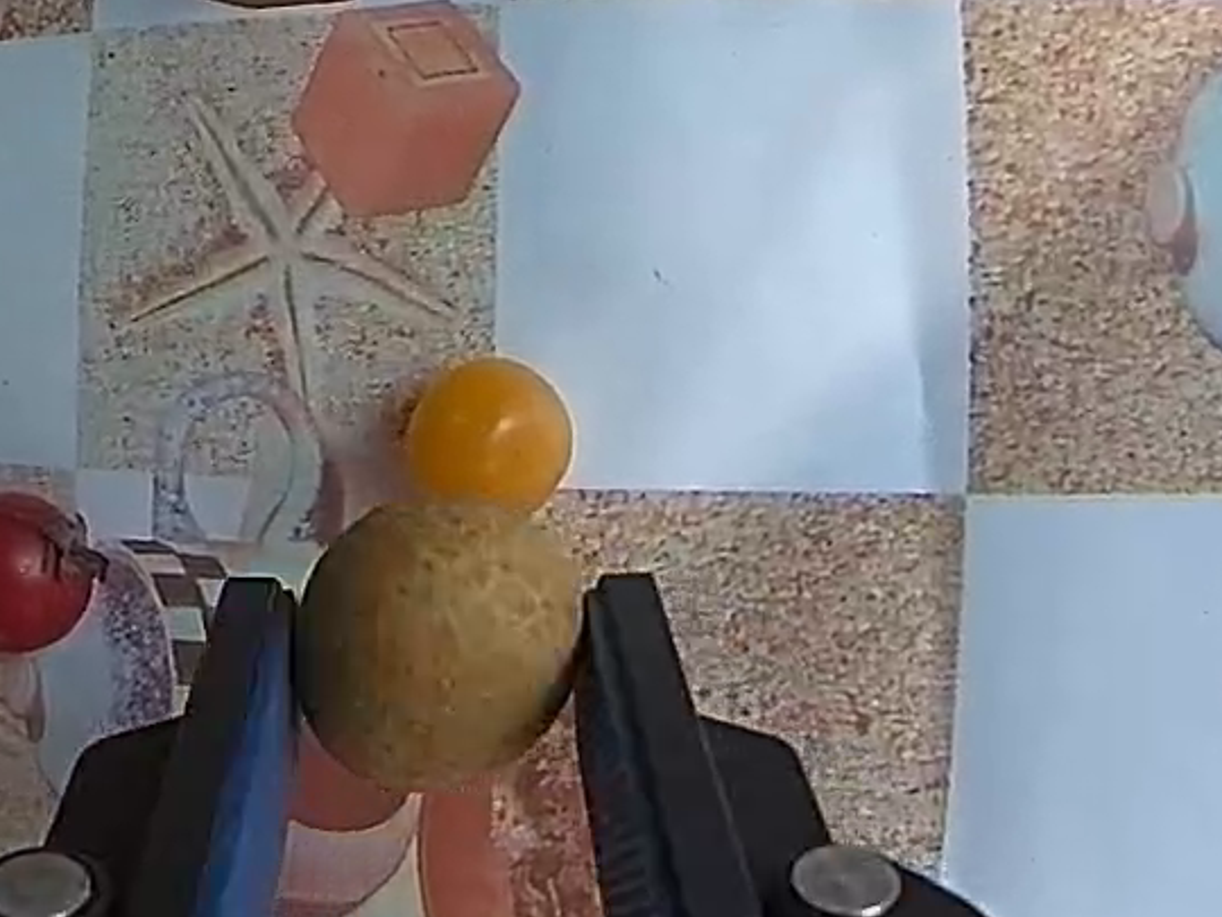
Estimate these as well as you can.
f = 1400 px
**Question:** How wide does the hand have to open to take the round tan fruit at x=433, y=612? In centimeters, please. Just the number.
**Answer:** 2.3

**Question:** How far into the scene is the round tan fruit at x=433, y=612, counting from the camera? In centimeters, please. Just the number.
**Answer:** 10.9

